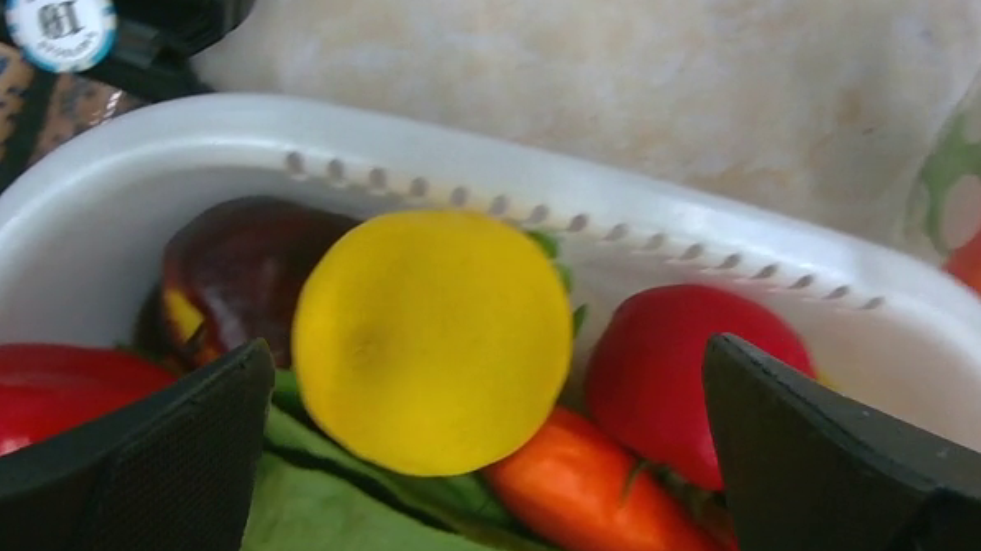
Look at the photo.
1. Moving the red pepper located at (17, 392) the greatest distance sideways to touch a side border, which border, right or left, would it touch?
Right.
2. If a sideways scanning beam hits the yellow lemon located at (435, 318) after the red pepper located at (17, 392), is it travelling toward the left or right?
Right.
